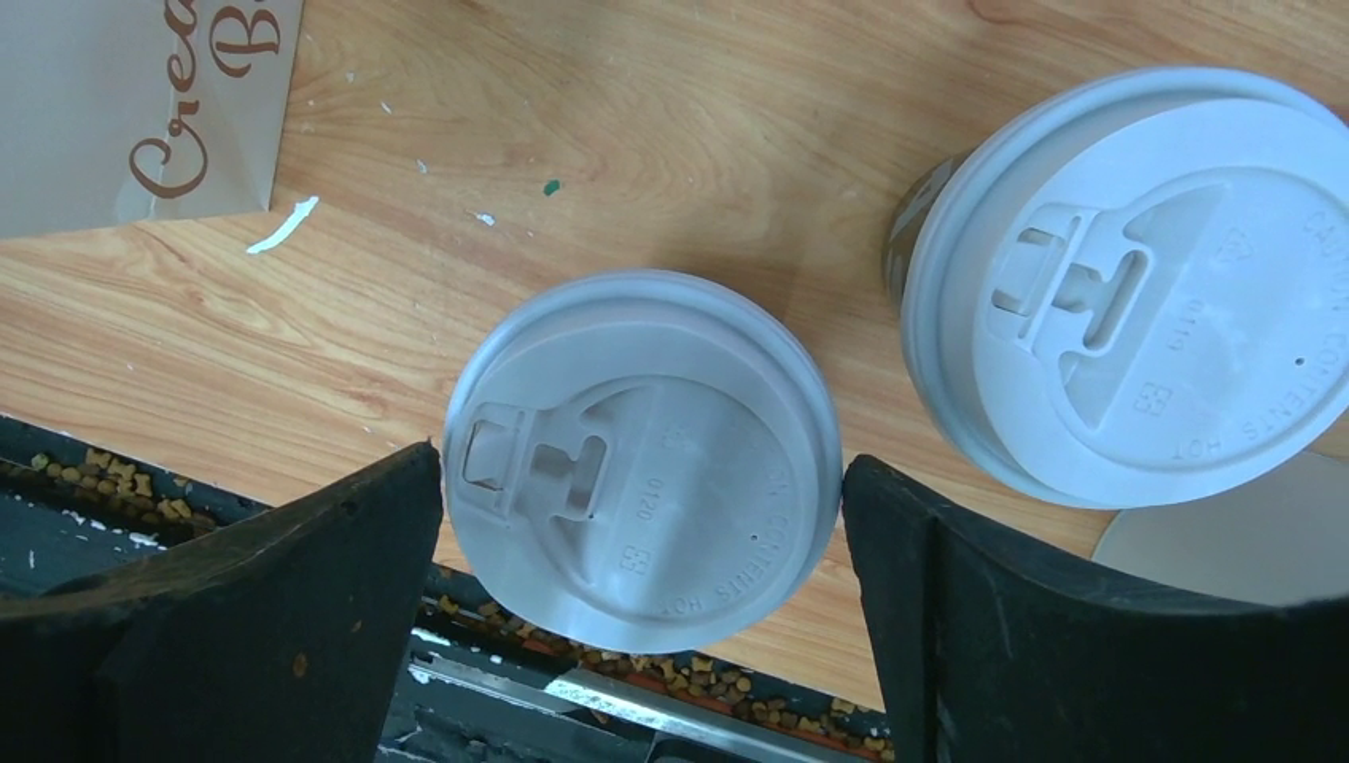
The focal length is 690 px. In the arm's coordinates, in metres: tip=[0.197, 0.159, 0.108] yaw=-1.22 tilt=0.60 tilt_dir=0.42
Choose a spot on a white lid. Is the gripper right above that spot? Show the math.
White lid: pixel (643, 457)
Where the gripper would land: (640, 460)
Gap right in the picture: about 0.001 m
Gap up in the picture: about 0.004 m
Picture right, in the arm's axes = (cos(yaw), sin(yaw)) = (cos(-1.22), sin(-1.22)) = (0.344, -0.939)
Picture up, in the arm's axes = (-sin(yaw), cos(yaw)) = (0.939, 0.344)
Move = gap right * picture right + gap up * picture up = 0.001 * (0.344, -0.939) + 0.004 * (0.939, 0.344) = (0.004, 0.000) m
Goal = tip + move = (0.197, 0.159) + (0.004, 0.000) = (0.201, 0.159) m
Distance to move = sqrt(0.004^2 + 0.000^2) = 0.004 m
Lined up (within 0.02 m)? 0.004 < 0.02, so yes
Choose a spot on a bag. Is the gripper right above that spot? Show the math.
Bag: pixel (142, 80)
Where the gripper would land: (640, 460)
Gap right in the picture: about -0.120 m
Gap up in the picture: about 0.083 m
Picture right, in the arm's axes = (cos(yaw), sin(yaw)) = (cos(-1.22), sin(-1.22)) = (0.344, -0.939)
Picture up, in the arm's axes = (-sin(yaw), cos(yaw)) = (0.939, 0.344)
Move = gap right * picture right + gap up * picture up = -0.120 * (0.344, -0.939) + 0.083 * (0.939, 0.344) = (0.037, 0.141) m
Goal = tip + move = (0.197, 0.159) + (0.037, 0.141) = (0.234, 0.300) m
Distance to move = sqrt(0.037^2 + 0.141^2) = 0.146 m
Lined up (within 0.02 m)? 0.146 >= 0.02, so no
